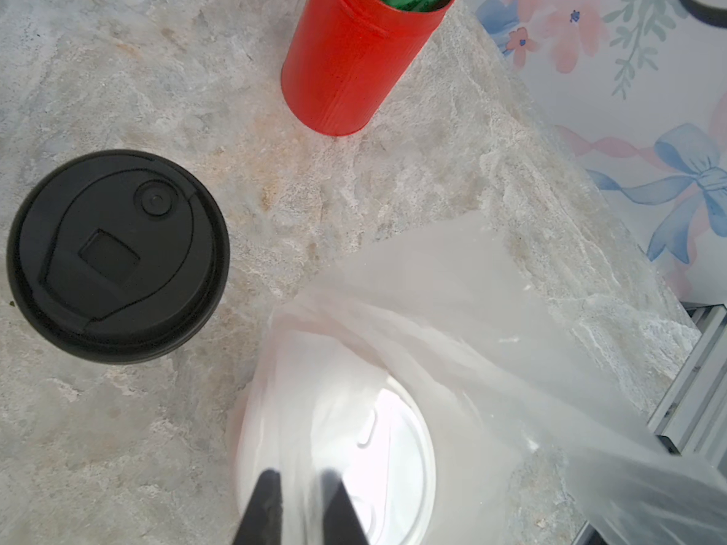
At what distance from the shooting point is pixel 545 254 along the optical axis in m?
0.497

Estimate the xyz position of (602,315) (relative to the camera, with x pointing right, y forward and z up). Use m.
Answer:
(0.265, 0.516, -0.045)

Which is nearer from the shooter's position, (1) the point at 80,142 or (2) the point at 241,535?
(2) the point at 241,535

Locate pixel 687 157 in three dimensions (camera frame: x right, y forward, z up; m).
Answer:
(0.372, 0.536, 0.128)

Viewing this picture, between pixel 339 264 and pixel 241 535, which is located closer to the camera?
pixel 241 535

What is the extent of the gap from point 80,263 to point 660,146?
62.9cm

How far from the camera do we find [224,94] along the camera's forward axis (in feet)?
1.229

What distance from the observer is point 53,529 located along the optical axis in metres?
0.261

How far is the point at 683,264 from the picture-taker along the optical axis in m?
0.609

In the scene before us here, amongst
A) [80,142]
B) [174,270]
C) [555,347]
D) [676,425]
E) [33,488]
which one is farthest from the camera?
[676,425]

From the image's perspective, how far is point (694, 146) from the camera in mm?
525

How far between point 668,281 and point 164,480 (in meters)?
0.672

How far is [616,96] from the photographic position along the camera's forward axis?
0.548 metres

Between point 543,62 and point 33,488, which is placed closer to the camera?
point 33,488

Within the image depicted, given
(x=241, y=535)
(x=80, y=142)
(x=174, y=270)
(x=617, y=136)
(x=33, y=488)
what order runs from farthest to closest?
(x=617, y=136) > (x=80, y=142) > (x=33, y=488) > (x=174, y=270) > (x=241, y=535)

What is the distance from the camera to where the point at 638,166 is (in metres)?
0.577

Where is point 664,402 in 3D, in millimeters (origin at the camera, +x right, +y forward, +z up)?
(334, 527, -136)

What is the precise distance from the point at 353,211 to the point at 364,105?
3.67 inches

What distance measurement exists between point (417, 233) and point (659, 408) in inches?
13.48

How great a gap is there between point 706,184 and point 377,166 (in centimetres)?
39.9

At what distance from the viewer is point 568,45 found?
1.809 feet

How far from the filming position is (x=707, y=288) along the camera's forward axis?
1.993 feet

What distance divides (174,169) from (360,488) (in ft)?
0.486
